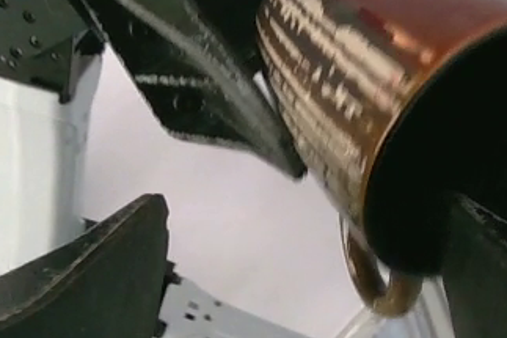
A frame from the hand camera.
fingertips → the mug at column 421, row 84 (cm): 5.0
